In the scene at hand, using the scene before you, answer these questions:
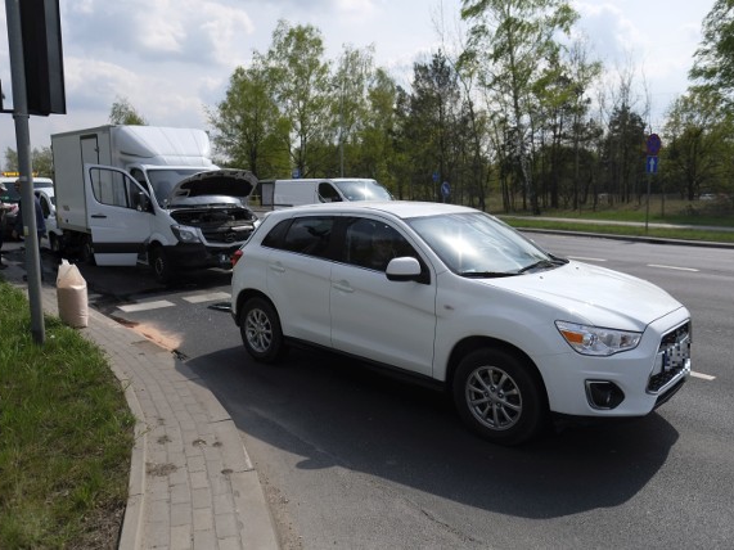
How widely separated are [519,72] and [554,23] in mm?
3310

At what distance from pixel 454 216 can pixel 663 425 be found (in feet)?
7.74

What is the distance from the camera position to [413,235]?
16.5 feet

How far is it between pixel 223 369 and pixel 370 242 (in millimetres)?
2225

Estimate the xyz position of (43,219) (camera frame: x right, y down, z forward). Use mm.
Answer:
(-7693, -1328, 14594)

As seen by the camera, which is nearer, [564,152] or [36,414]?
[36,414]

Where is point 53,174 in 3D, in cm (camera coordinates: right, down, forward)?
(-732, -235, 1435)

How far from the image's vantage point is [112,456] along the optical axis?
382cm

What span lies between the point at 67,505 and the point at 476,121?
131ft

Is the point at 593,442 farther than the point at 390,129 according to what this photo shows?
No

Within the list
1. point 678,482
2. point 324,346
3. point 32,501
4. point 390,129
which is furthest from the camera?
point 390,129

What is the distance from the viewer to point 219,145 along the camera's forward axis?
4598 cm

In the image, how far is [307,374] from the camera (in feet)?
20.2

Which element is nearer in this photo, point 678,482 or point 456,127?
point 678,482

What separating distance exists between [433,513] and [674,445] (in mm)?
1992

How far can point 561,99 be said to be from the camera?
3523 cm

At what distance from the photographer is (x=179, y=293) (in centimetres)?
1065

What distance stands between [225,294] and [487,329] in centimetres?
692

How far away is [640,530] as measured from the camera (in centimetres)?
340

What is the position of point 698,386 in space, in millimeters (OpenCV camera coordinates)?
(2981, 1000, 5681)

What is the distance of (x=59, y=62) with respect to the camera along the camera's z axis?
5.96m

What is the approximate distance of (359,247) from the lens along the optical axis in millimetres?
5449

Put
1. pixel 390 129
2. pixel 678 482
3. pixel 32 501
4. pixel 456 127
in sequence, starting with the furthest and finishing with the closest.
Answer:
1. pixel 390 129
2. pixel 456 127
3. pixel 678 482
4. pixel 32 501
